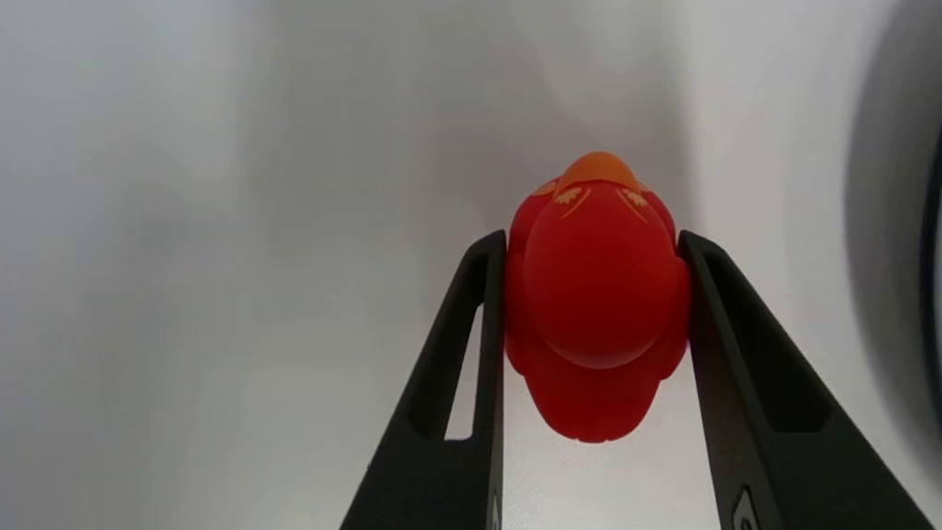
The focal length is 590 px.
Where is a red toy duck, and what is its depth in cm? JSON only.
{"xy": [595, 272], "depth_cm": 9.6}
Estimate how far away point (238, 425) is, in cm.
14.2
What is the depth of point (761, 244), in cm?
15.9
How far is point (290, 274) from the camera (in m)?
0.144
